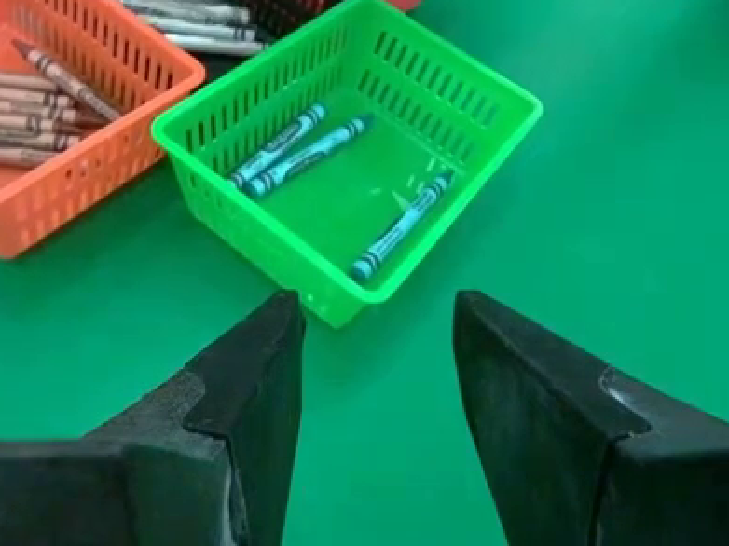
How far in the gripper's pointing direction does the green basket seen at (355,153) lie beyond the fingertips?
Approx. 8.6in
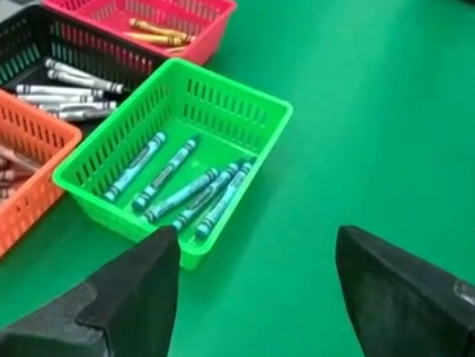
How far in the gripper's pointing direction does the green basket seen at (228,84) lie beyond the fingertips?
Approx. 10.0in
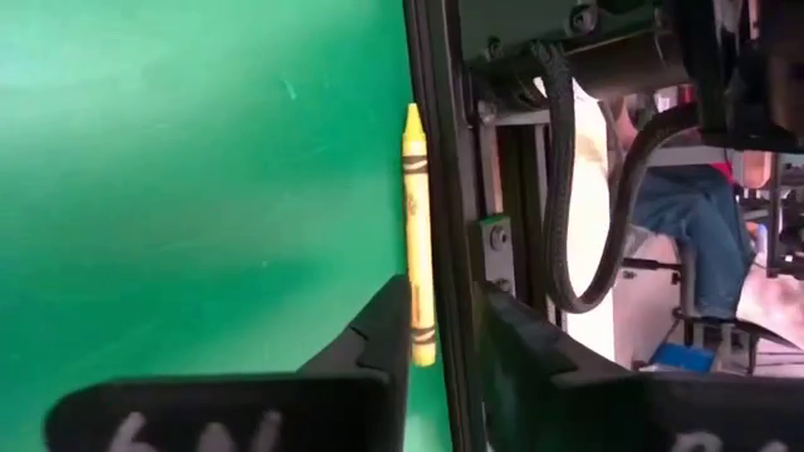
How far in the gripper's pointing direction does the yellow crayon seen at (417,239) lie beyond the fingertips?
Approx. 1.8in
